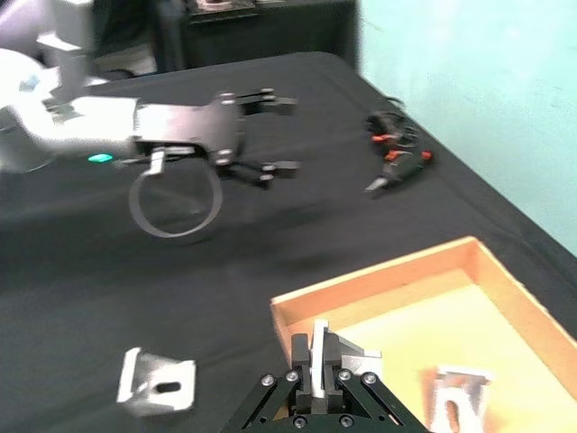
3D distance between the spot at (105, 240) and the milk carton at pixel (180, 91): No milk carton in view
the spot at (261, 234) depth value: 38.8 cm
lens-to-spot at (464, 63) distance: 75.6 cm
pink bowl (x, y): Not found
